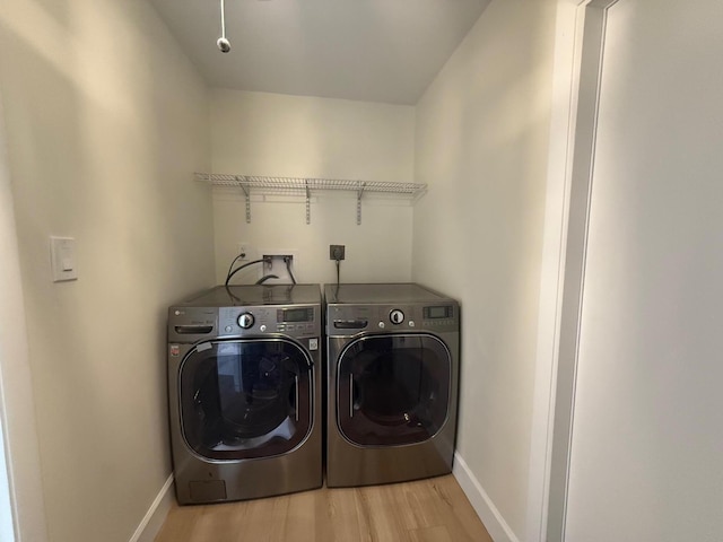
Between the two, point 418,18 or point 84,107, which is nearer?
point 84,107

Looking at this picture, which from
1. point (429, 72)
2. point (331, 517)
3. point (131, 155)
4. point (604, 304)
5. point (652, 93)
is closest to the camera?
point (652, 93)

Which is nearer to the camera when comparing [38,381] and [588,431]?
[38,381]

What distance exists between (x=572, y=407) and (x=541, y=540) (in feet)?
1.55

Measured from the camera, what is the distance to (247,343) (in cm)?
126

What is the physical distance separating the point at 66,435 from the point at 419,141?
7.29 feet

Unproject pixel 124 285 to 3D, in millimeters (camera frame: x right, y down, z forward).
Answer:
(-845, 50, 1028)

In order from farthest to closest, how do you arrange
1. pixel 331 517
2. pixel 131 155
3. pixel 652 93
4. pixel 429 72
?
pixel 429 72
pixel 331 517
pixel 131 155
pixel 652 93

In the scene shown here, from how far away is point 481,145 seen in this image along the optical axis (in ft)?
4.18

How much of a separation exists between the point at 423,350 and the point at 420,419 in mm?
365

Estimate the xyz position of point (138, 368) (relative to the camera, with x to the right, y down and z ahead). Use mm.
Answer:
(-856, 375, 1104)

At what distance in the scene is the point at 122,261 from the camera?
102cm

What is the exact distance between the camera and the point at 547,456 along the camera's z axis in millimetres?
936

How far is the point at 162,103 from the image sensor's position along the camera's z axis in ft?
4.27

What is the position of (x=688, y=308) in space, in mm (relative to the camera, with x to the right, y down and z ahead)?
(712, 82, 627)

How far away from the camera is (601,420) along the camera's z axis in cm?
83

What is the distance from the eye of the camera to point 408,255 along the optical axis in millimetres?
2223

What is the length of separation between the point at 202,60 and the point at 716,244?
222cm

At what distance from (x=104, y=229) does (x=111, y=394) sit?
1.79ft

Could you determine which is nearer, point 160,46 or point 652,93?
point 652,93

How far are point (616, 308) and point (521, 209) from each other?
0.42 meters

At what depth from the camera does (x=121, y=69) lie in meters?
1.03

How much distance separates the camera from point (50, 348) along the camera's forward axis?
73 centimetres
